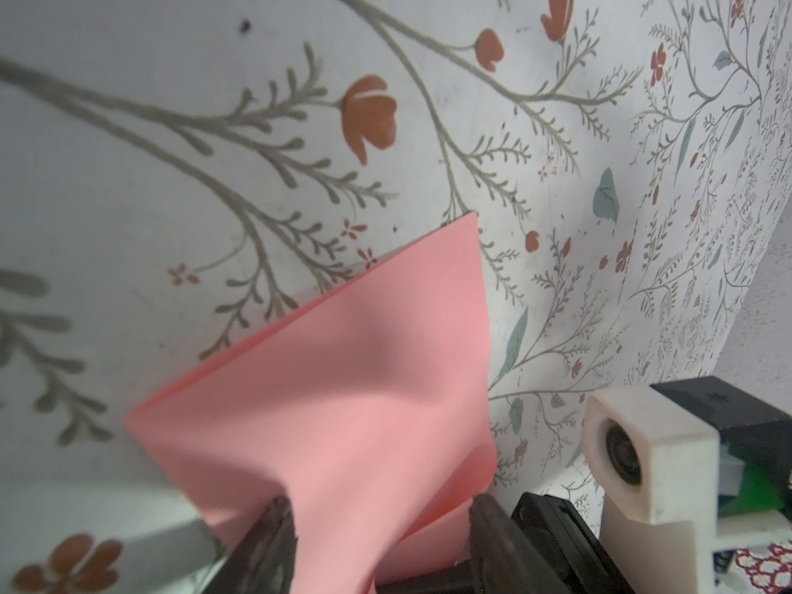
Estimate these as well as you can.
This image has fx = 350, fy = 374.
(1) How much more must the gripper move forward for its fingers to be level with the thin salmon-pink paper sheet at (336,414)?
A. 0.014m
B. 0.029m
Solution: A.
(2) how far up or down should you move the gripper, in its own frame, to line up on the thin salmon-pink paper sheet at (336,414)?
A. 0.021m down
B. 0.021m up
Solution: B.
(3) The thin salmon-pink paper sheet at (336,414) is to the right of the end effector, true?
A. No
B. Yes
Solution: A.
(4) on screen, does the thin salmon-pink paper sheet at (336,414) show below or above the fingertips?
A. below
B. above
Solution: B.
